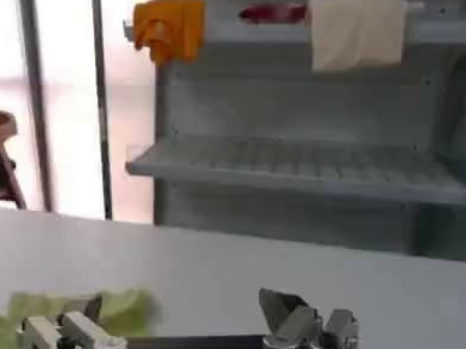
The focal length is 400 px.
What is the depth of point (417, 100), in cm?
121.2
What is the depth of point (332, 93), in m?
1.27
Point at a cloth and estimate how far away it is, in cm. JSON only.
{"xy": [358, 22], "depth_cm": 88.0}
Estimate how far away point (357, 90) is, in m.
1.25
